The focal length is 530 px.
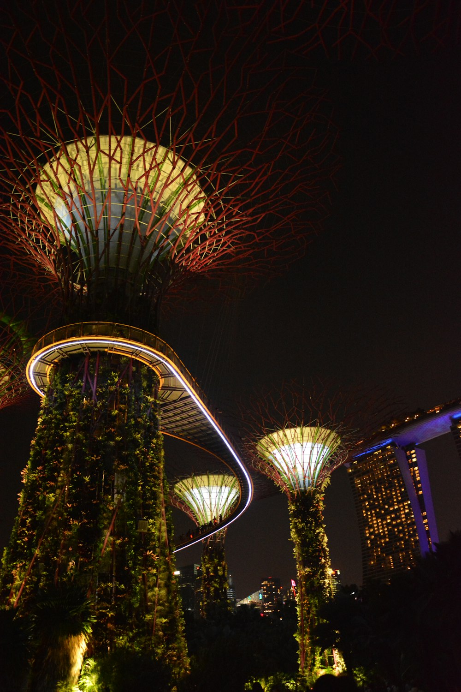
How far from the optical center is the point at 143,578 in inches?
625

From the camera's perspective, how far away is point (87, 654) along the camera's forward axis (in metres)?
14.1

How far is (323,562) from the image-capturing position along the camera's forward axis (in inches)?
1155

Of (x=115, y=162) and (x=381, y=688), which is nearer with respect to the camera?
(x=115, y=162)

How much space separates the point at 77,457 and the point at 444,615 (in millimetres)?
12854

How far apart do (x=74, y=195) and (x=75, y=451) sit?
31.4ft

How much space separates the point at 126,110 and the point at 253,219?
7154 mm

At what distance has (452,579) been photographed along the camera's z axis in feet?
56.7

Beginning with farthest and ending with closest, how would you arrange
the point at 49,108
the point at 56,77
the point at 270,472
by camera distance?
the point at 270,472 → the point at 49,108 → the point at 56,77

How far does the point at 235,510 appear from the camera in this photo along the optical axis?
135ft

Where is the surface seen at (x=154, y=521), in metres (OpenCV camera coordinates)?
(-2.46, 5.65, 16.98)

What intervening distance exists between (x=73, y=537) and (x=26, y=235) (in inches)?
441

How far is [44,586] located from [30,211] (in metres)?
11.9

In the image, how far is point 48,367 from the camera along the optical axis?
19344 mm

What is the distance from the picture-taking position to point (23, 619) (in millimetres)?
11656

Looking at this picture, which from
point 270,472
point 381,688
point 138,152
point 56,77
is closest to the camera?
point 56,77

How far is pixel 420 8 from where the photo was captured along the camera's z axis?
9367mm

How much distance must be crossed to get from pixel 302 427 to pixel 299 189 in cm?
1763

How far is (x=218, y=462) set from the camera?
138 ft

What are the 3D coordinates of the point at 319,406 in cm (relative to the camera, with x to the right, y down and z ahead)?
(572, 388, 3400)

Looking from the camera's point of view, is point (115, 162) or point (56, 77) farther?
point (115, 162)

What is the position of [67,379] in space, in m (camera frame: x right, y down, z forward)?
(-5.62, 1.17, 18.25)
